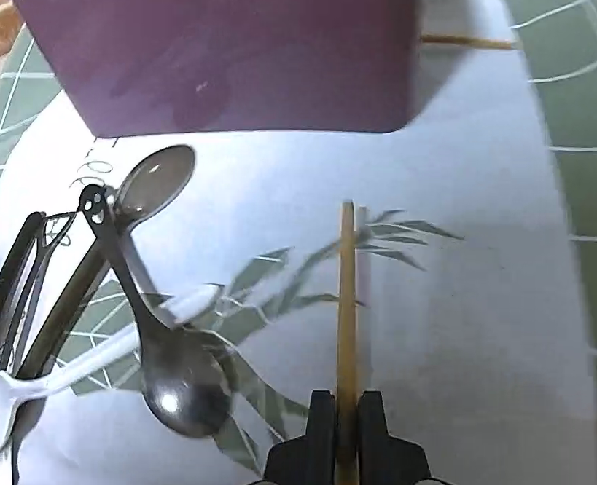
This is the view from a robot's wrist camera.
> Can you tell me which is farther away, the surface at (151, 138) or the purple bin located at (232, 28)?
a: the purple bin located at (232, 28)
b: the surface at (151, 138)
b
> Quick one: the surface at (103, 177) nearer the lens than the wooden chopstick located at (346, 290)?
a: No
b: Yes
a
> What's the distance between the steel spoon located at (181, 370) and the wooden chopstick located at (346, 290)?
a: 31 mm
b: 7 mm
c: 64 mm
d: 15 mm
c
